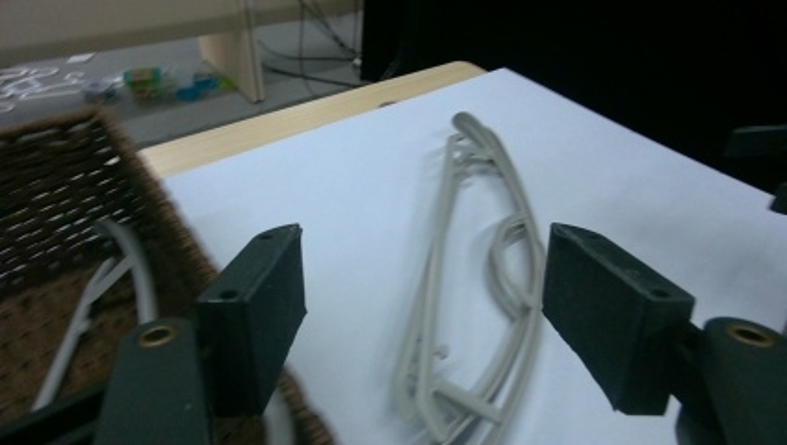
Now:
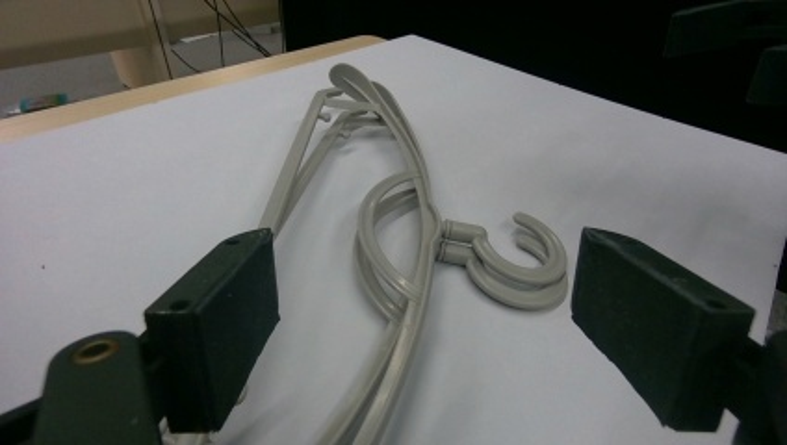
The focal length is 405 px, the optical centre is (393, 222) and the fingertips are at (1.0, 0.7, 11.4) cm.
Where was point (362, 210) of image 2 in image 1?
[495, 238]
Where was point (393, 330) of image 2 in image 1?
[519, 325]
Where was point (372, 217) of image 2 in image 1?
[500, 245]
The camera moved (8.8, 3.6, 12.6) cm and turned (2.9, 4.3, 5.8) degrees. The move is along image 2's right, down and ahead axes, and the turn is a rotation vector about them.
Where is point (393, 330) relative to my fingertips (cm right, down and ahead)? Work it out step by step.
In image 1: (519, 325)
Lens distortion: small
With the camera's turn undone = (519, 325) rotated by (-2.9, -4.3, -5.8) degrees = (498, 333)
Parallax in x = 498 − 393 = 105 px
Pixels from centre = 498 − 393 = 105 px
Depth = (focal length × move right − pixels from centre × move ahead) / parallax = (405 × 8.8 − 105 × 12.6) / 105 = (3564 − 1323) / 105 = 2241 / 105 = 21.3 cm
Right of the camera = (x − centre x) × depth / focal length = (393 − 393) × 21.3 / 405 = 0.0 cm
Down from the camera = (y − centre y) × depth / focal length = (330 − 222) × 21.3 / 405 = 5.7 cm
Offset = (right, down, depth) − fingertips = (0.0, 5.7, 21.3) − (1.0, 0.7, 11.4) = (-1.0, 5.0, 9.9) cm
Between the fingers? no
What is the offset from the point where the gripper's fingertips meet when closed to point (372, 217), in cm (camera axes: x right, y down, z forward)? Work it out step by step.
In image 1: (500, 245)
Lens distortion: small
With the camera's turn undone = (500, 245) rotated by (-2.9, -4.3, -5.8) degrees = (471, 256)
Parallax in x = 471 − 372 = 99 px
Pixels from centre = 471 − 393 = 78 px
Depth = (focal length × move right − pixels from centre × move ahead) / parallax = (405 × 8.8 − 78 × 12.6) / 99 = (3564 − 982.8) / 99 = 2581.2 / 99 = 26.1 cm
Right of the camera = (x − centre x) × depth / focal length = (372 − 393) × 26.1 / 405 = -1.4 cm
Down from the camera = (y − centre y) × depth / focal length = (217 − 222) × 26.1 / 405 = -0.3 cm
Offset = (right, down, depth) − fingertips = (-1.4, -0.3, 26.1) − (1.0, 0.7, 11.4) = (-2.4, -1.0, 14.7) cm
Between the fingers? no
